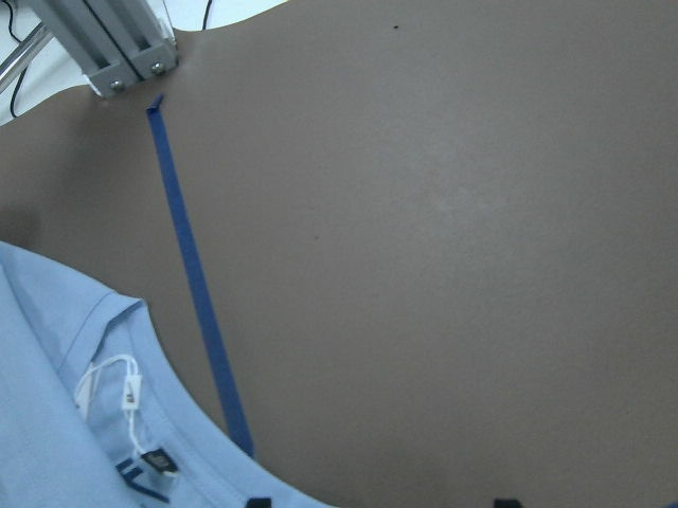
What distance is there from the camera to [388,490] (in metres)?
0.214

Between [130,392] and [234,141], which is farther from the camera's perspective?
[234,141]

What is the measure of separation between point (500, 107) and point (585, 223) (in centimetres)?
9.2

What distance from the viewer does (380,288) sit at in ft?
0.855

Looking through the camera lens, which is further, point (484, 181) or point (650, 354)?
point (484, 181)

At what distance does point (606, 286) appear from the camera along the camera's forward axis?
0.781 ft

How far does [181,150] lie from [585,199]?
254 mm

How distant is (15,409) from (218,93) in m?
0.237

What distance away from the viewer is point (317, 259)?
276 millimetres

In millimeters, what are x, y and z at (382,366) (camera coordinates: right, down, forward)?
(21, 56, 241)

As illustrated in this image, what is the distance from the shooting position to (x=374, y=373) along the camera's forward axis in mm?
240

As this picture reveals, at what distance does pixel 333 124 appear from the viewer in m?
0.320

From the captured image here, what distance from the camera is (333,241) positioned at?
11.00 inches

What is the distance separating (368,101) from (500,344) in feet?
0.588

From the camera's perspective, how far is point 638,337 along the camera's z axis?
22.4cm

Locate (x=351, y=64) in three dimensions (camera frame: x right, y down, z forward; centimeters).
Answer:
(0.8, -13.2, 34.2)

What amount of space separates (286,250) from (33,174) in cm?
21.0

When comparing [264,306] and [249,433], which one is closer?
[249,433]

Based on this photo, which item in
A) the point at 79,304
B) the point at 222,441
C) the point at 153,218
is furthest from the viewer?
the point at 153,218

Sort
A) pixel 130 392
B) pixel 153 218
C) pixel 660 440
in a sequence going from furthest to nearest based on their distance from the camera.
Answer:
pixel 153 218 → pixel 130 392 → pixel 660 440

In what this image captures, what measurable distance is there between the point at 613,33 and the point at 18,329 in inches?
16.14

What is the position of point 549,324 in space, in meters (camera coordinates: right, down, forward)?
(0.100, 0.035, 0.235)

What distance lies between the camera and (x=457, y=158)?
0.949 ft
